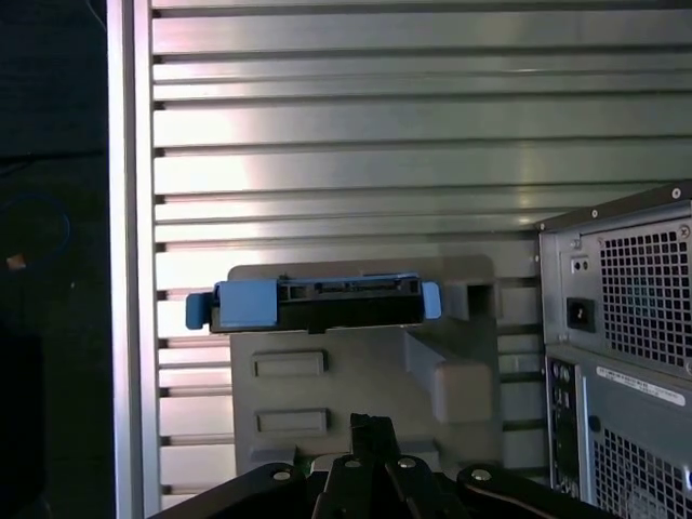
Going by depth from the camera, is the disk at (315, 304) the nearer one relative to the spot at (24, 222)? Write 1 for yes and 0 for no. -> 1
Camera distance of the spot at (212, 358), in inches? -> 13.8 in
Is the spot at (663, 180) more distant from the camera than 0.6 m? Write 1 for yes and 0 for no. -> 0
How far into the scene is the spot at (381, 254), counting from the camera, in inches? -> 14.0 in
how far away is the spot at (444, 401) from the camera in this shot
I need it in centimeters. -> 21.0 cm
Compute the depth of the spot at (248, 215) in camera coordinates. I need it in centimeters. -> 35.5 cm
